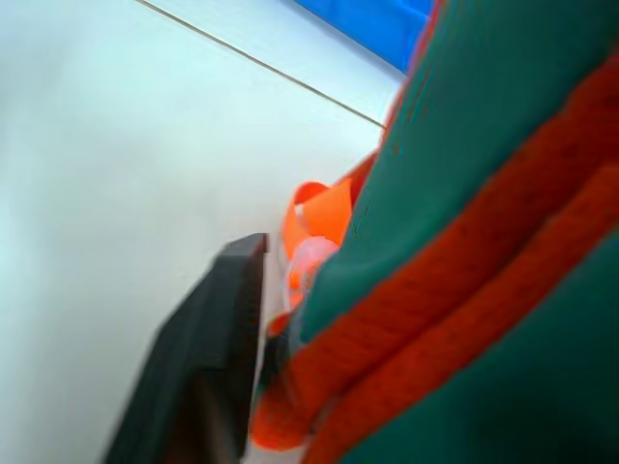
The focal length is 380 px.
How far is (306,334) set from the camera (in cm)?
6.6

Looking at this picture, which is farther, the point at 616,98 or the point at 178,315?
the point at 178,315

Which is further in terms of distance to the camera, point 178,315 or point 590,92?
point 178,315

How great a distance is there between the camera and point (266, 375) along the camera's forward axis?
79 millimetres

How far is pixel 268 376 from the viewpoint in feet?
0.26

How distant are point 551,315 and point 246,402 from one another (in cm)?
5.0

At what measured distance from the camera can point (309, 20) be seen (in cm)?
34.2

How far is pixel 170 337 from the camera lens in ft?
0.21

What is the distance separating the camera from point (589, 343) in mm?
52

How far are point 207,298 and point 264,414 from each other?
0.088ft

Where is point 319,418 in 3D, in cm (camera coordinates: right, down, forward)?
(0.3, 3.4, 6.8)

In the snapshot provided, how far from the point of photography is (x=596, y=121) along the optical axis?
0.140 ft

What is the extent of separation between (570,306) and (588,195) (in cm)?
1.7

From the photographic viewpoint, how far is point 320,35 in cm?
33.9

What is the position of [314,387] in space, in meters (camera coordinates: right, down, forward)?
(0.002, 0.027, 0.067)

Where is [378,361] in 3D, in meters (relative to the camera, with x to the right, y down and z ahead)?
(0.012, 0.021, 0.061)

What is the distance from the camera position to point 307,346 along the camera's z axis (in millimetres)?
66

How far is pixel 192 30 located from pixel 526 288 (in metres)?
0.29
